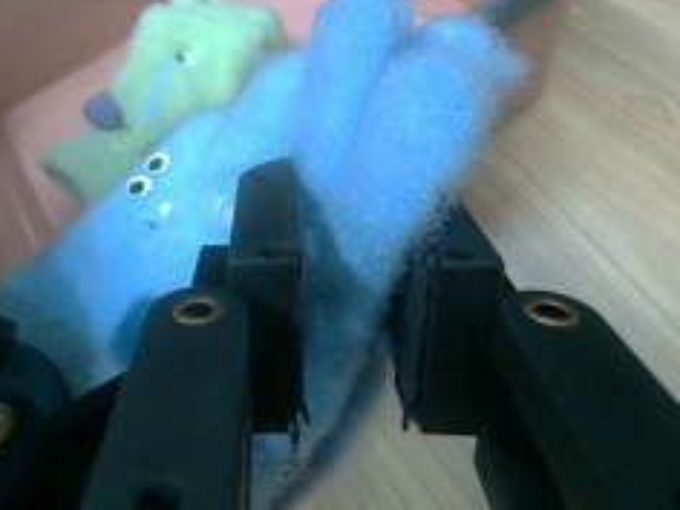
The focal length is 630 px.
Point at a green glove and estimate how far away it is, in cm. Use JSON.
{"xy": [171, 87], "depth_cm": 26.2}
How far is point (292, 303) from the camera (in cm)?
7.3
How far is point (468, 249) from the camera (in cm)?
7.7
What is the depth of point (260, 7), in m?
0.264
